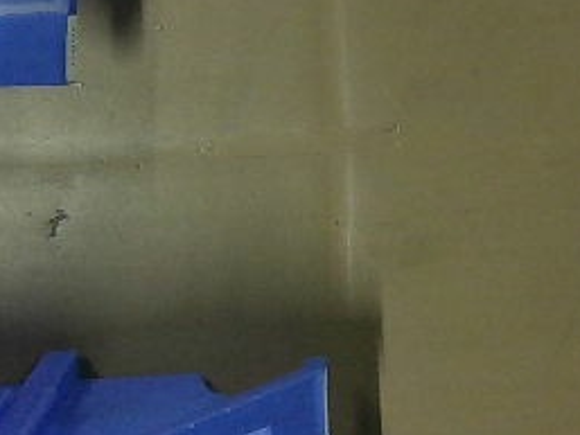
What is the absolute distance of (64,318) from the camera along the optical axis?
1.473ft

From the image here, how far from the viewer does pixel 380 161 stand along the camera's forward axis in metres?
0.436

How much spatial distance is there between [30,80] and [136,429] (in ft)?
0.418

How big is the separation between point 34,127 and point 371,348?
0.555 ft

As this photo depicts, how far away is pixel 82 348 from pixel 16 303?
3.3cm

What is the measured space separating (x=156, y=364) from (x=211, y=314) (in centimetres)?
3.1

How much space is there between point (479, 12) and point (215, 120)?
118 millimetres

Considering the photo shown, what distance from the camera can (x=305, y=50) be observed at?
427 mm

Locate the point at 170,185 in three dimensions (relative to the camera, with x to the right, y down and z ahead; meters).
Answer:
(-0.050, -0.013, 0.438)

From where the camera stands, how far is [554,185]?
0.438 meters

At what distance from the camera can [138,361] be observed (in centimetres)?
45.3

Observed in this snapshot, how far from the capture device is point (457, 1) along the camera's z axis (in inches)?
16.65

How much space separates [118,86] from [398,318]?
0.153 meters

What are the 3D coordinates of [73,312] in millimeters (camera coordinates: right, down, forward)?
(-91, 39, 448)

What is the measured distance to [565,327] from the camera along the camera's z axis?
45.1 cm

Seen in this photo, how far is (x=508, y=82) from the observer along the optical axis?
1.410 ft

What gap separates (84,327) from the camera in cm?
45.0

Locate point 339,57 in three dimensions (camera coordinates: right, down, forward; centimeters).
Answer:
(2.0, -6.6, 42.7)
